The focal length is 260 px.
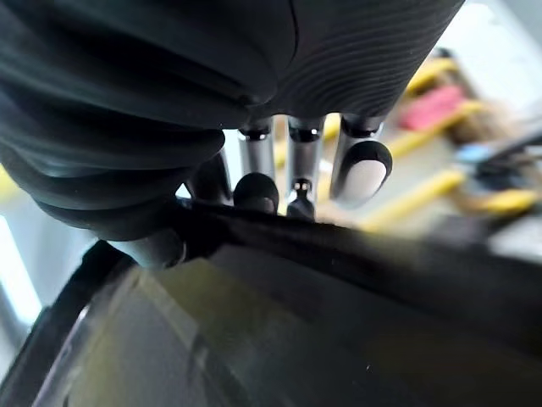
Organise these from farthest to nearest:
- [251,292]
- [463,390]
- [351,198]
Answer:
[351,198]
[251,292]
[463,390]

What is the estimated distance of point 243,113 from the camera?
0.216 ft

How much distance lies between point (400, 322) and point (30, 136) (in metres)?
0.10

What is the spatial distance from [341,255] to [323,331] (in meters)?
0.02

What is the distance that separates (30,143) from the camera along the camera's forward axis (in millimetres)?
49

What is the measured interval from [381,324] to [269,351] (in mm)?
37

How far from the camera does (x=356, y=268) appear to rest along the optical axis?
0.08 metres

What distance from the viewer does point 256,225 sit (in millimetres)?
90

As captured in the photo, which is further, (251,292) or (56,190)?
(251,292)

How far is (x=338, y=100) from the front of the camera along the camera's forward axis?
0.270 feet

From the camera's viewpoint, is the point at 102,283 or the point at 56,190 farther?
the point at 102,283

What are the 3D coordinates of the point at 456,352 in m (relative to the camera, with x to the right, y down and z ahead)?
(0.046, 0.033, 0.060)

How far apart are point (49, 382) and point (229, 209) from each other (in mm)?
142

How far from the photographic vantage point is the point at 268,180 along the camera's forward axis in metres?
0.13

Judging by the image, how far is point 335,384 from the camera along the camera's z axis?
75mm

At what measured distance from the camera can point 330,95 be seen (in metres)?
0.08

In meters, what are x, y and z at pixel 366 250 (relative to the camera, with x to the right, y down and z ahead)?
(0.030, 0.011, 0.076)

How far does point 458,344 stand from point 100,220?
97 millimetres

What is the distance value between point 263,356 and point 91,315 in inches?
4.32

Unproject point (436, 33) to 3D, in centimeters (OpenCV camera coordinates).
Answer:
(4.3, -4.5, 6.3)

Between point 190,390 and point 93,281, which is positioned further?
point 93,281

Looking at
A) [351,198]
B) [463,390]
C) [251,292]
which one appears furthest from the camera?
[351,198]

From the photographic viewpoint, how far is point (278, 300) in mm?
88
